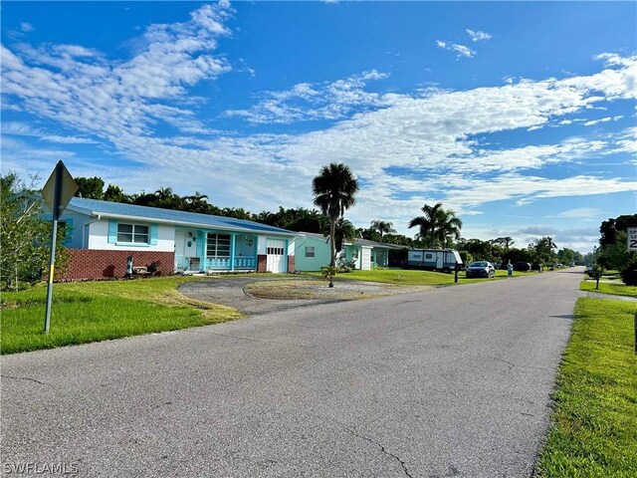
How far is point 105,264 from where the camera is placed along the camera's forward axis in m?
20.1

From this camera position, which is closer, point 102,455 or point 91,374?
point 102,455

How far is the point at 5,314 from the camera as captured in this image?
8906 millimetres

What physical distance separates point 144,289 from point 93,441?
43.3 feet

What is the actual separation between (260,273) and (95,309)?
19.6m

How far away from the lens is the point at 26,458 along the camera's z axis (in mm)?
3234

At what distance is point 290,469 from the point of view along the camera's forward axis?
127 inches

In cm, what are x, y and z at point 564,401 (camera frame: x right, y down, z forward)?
(292, 193, 511)

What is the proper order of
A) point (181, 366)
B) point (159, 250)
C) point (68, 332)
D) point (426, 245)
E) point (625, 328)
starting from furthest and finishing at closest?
point (426, 245) → point (159, 250) → point (625, 328) → point (68, 332) → point (181, 366)

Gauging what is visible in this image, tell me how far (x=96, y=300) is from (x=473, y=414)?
1039 cm

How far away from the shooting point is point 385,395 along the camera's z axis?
16.6ft

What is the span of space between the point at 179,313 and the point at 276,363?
5.09m

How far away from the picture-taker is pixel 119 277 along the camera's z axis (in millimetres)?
20516

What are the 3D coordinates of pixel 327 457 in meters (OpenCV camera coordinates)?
(0.08, 1.75, 3.45)

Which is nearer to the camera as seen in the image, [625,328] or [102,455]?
[102,455]

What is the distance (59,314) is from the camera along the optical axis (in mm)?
9164

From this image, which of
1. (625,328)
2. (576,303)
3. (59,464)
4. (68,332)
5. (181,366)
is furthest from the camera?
(576,303)

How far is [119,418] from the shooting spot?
4.02 metres

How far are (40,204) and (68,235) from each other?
361 inches

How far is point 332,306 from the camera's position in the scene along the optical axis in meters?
13.9

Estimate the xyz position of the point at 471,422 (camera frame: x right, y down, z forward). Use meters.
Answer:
(1.54, 1.85, 4.34)

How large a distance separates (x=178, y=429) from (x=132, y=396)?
3.57 ft

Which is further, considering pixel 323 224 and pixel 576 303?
pixel 323 224
